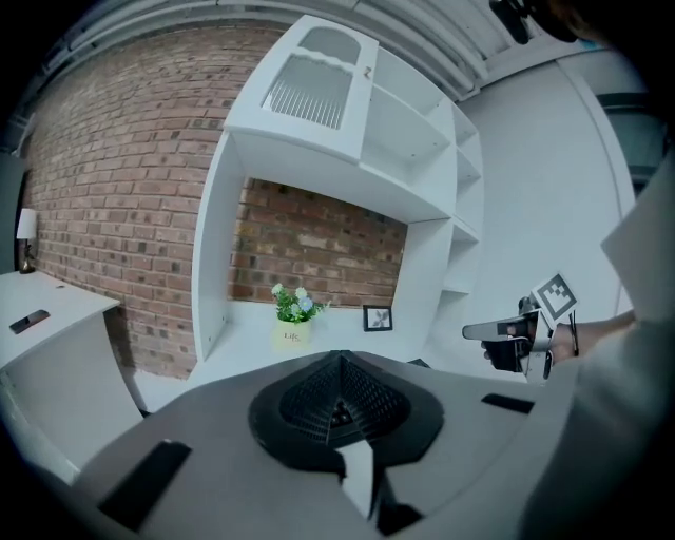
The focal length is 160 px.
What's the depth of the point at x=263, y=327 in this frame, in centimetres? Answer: About 49.2 centimetres
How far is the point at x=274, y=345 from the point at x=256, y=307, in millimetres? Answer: About 150 millimetres
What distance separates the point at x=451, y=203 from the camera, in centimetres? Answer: About 46.8 centimetres
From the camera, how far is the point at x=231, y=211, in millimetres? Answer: About 370 millimetres
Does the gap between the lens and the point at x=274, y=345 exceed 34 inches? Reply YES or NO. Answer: NO
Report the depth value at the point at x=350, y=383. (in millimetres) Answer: About 87 millimetres
